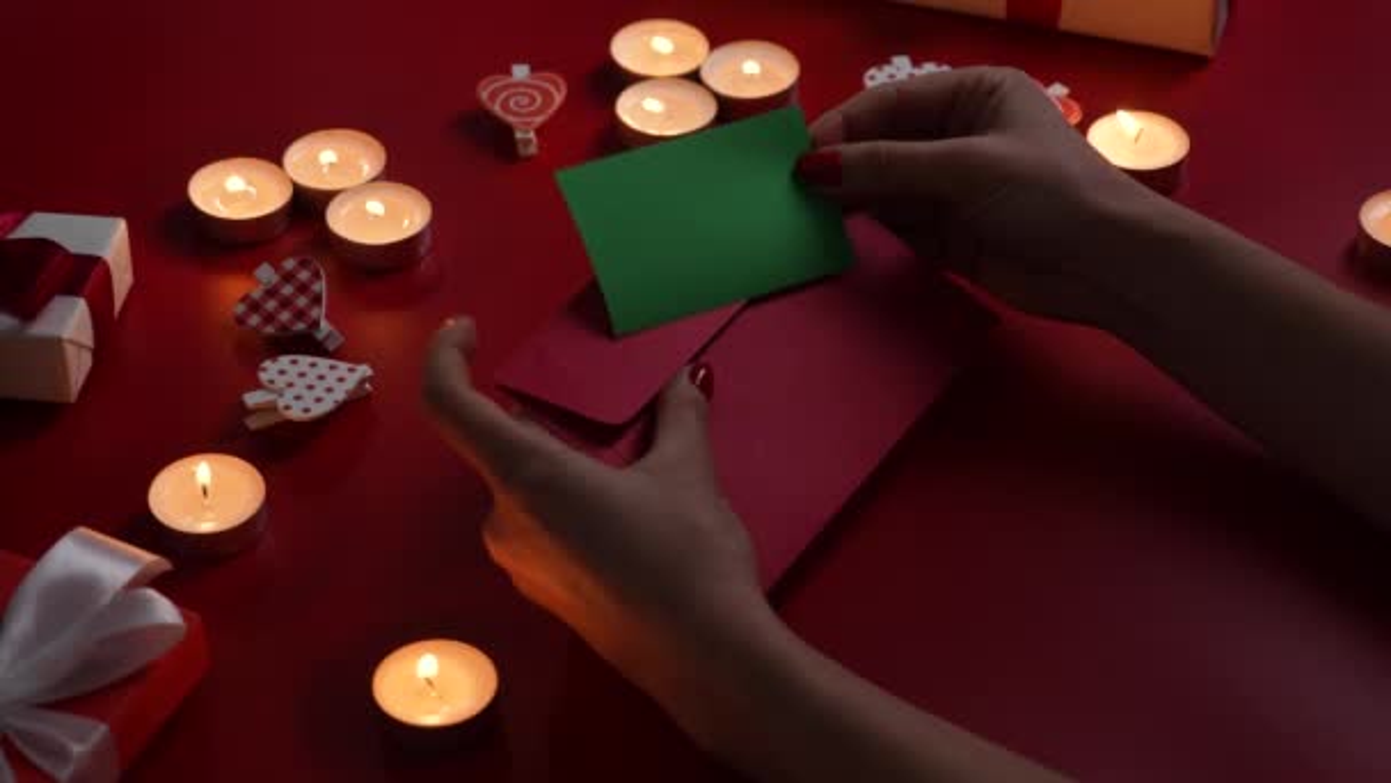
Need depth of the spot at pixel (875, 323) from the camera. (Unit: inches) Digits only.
33.6

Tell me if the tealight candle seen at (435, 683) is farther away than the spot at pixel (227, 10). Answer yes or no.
no

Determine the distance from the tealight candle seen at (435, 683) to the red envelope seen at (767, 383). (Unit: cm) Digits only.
14.7

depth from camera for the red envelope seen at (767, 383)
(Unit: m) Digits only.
0.826

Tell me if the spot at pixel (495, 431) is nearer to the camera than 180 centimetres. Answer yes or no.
yes

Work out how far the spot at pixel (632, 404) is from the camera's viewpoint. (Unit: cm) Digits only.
79.9

